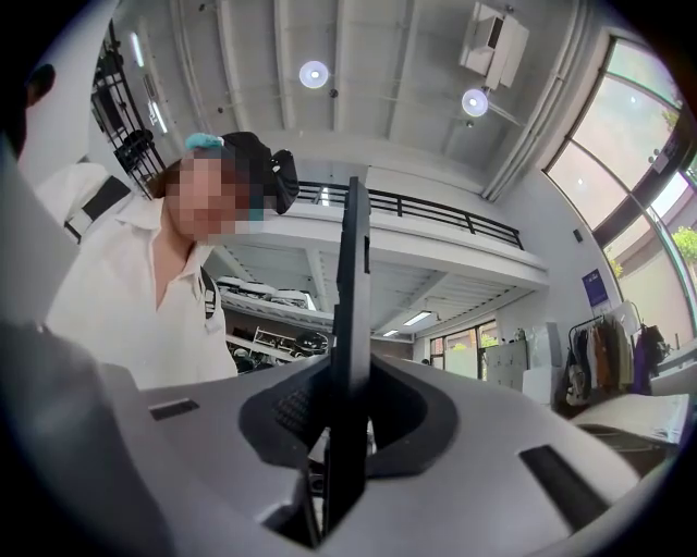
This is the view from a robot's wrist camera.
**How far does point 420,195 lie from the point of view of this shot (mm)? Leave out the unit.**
2730

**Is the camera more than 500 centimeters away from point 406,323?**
no

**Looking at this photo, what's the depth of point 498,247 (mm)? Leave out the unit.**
1755

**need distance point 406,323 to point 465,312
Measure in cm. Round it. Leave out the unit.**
161

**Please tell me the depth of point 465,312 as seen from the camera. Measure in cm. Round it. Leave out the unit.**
370

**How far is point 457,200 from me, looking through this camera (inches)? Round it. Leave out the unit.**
109

